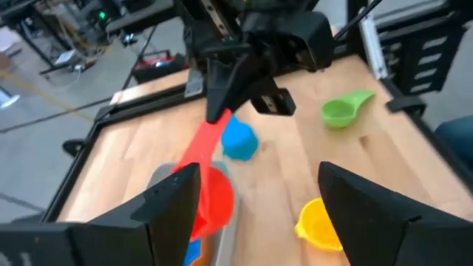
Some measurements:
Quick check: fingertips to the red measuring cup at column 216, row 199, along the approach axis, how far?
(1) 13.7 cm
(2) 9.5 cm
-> (2)
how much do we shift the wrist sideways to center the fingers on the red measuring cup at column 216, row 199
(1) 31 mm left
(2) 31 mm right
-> (1)
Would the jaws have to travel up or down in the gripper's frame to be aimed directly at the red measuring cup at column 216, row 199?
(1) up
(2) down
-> (2)
